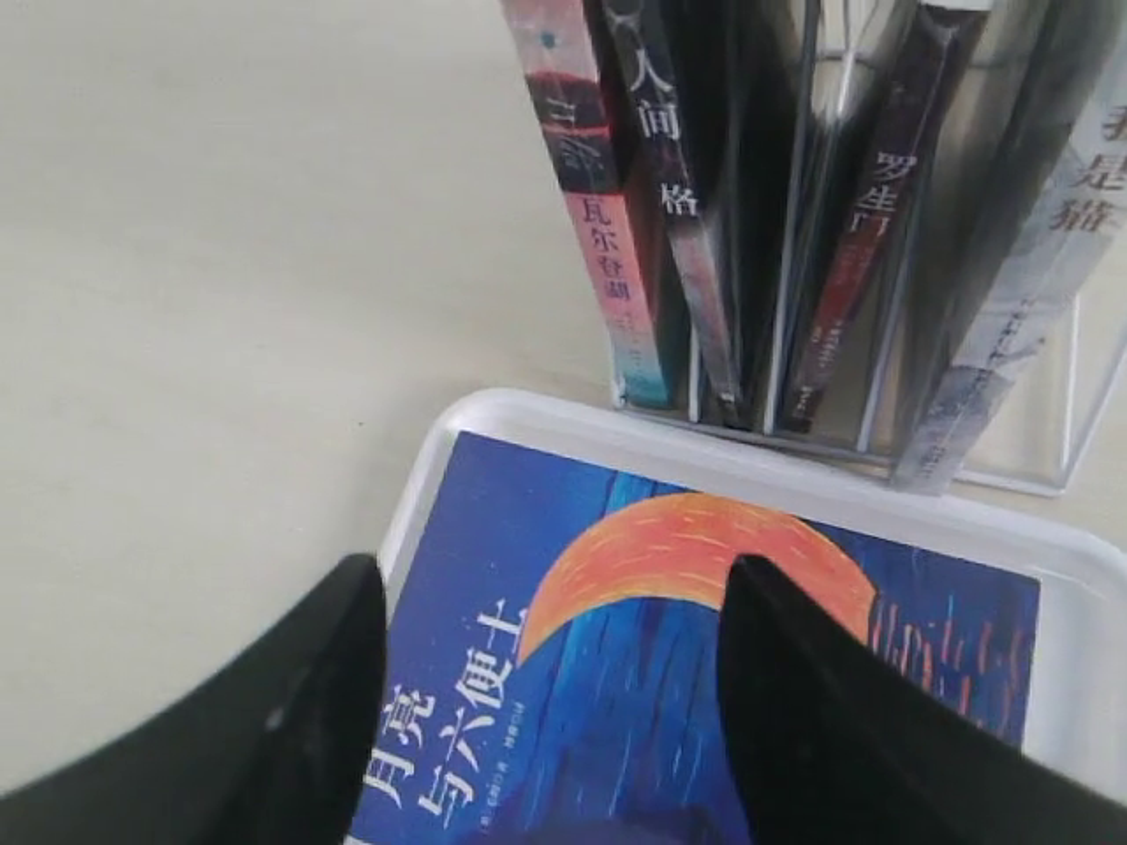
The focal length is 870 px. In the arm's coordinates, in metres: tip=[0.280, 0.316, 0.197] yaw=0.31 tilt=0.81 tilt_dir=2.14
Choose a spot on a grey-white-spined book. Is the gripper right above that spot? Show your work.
Grey-white-spined book: pixel (1039, 247)
Where the gripper would land: (694, 707)
Gap right in the picture ≈ 0.088 m
Gap up in the picture ≈ 0.081 m
Picture right, in the arm's axes = (cos(yaw), sin(yaw)) = (cos(0.31), sin(0.31)) = (0.952, 0.305)
Picture up, in the arm's axes = (-sin(yaw), cos(yaw)) = (-0.305, 0.952)
Move = gap right · picture right + gap up · picture up = 0.088 · (0.952, 0.305) + 0.081 · (-0.305, 0.952) = (0.059, 0.104) m
New position = tip + move = (0.280, 0.316) + (0.059, 0.104) = (0.339, 0.420) m
Length of the move = √(0.059² + 0.104²) = 0.120 m
Lined up (within 0.02 m)? 0.120 ≥ 0.02, so no
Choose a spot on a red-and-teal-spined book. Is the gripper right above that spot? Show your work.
Red-and-teal-spined book: pixel (599, 212)
Where the gripper would land: (694, 707)
Gap right in the picture ≈ -0.007 m
Gap up in the picture ≈ 0.116 m
Picture right, in the arm's axes = (cos(yaw), sin(yaw)) = (cos(0.31), sin(0.31)) = (0.952, 0.305)
Picture up, in the arm's axes = (-sin(yaw), cos(yaw)) = (-0.305, 0.952)
Move = gap right · picture right + gap up · picture up = -0.007 · (0.952, 0.305) + 0.116 · (-0.305, 0.952) = (-0.042, 0.108) m
New position = tip + move = (0.280, 0.316) + (-0.042, 0.108) = (0.238, 0.424) m
Length of the move = √((-0.042)² + 0.108²) = 0.116 m
Lined up (within 0.02 m)? 0.116 ≥ 0.02, so no
